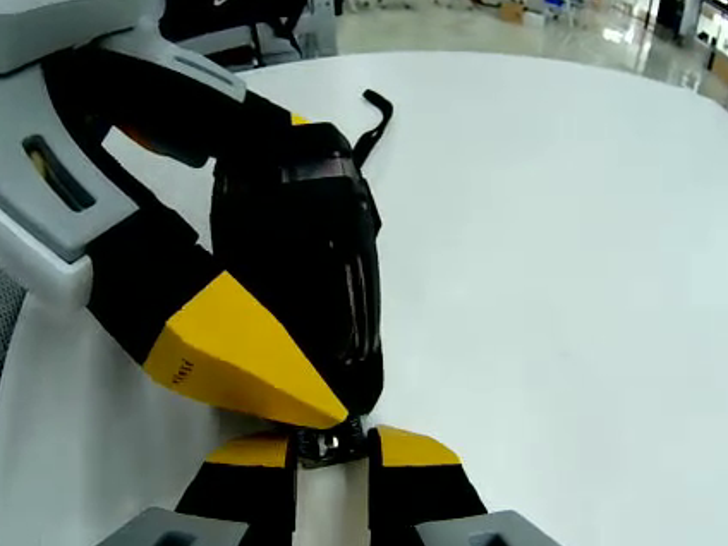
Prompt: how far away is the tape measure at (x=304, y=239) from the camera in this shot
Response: About 8.1 cm

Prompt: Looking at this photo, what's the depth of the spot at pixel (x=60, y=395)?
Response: About 12.8 cm

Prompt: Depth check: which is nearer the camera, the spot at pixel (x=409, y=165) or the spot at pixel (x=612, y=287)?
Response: The spot at pixel (x=612, y=287)

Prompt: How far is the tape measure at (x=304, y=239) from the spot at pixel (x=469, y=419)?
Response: About 9.9 cm

